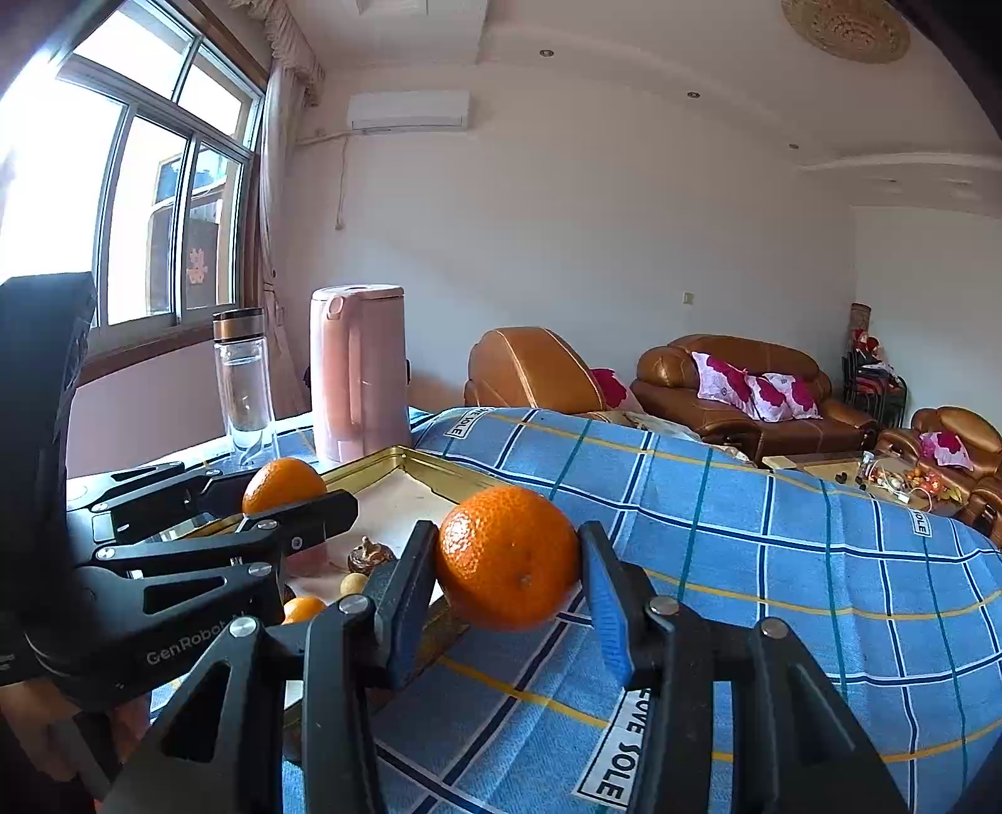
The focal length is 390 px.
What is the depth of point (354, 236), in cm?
214.9
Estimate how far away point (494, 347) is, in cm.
164.3
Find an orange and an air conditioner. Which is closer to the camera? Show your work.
Orange: at (506, 555), depth ≈ 10.0 cm
Air conditioner: at (401, 111), depth ≈ 175.4 cm
Compare the depths: 10.0 < 175.4
Closer: orange
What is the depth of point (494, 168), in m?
2.113
